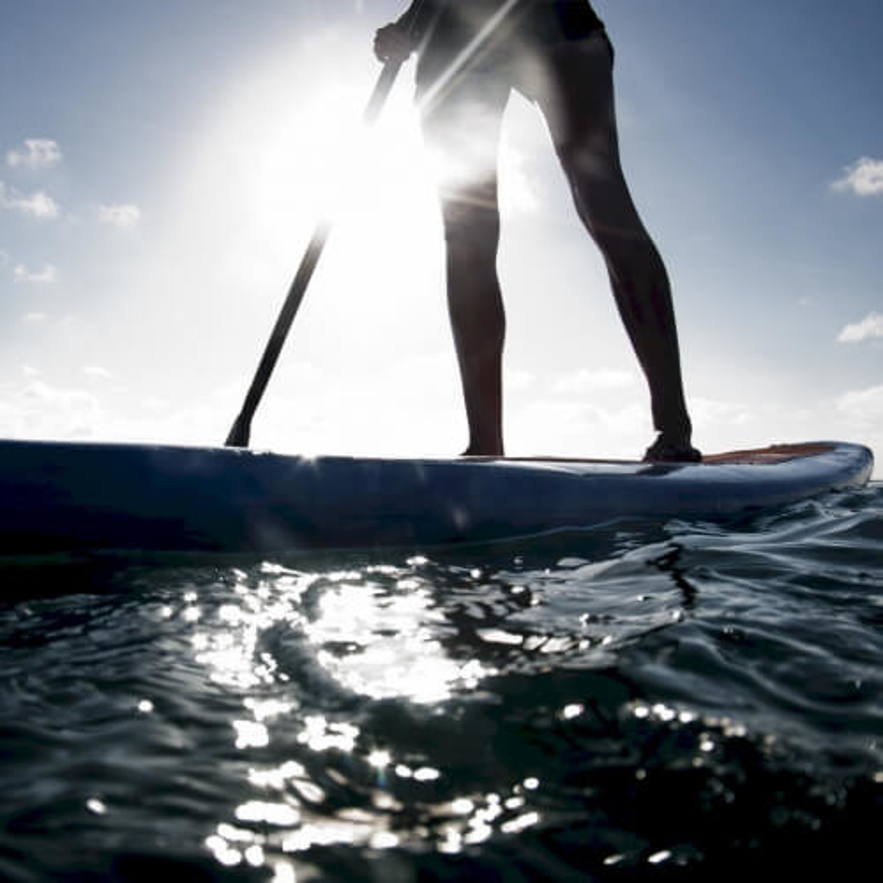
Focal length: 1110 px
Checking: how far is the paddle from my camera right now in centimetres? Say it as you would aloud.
two hundred thirty-four centimetres
